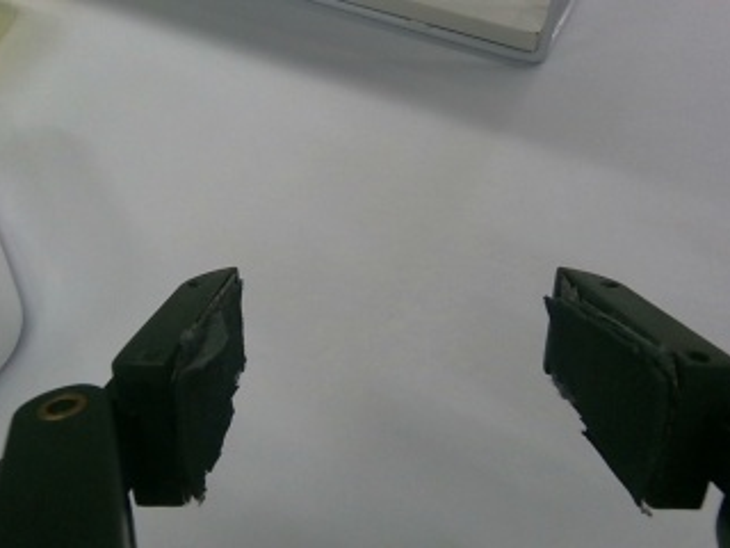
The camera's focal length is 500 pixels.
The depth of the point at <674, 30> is 22.2 centimeters.
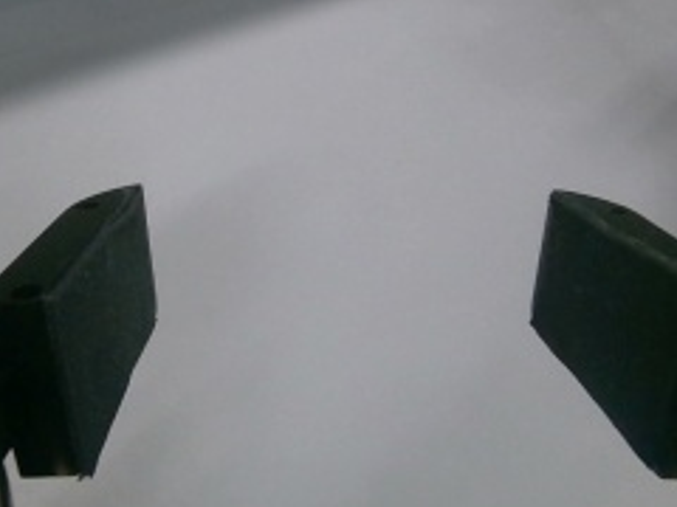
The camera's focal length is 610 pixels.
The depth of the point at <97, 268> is 7.9 centimeters.
